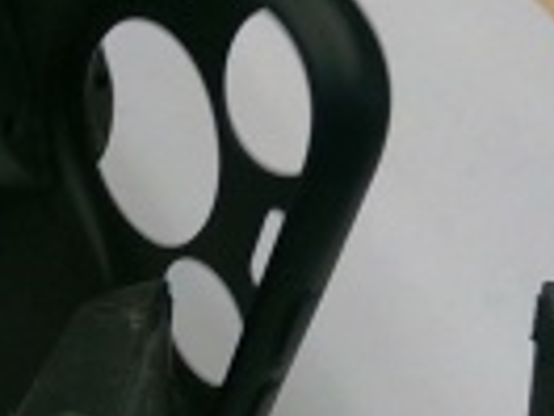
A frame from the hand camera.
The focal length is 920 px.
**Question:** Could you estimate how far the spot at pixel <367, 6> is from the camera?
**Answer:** Maybe 42.6cm.

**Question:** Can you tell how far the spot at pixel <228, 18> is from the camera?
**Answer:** Approximately 10.3cm.

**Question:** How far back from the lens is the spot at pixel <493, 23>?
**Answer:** 44.0cm or so.

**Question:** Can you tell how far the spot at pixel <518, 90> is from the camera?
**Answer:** 41.1cm from the camera.

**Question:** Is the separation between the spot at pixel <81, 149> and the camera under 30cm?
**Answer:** Yes

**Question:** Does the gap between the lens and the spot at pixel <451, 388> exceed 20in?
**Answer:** No

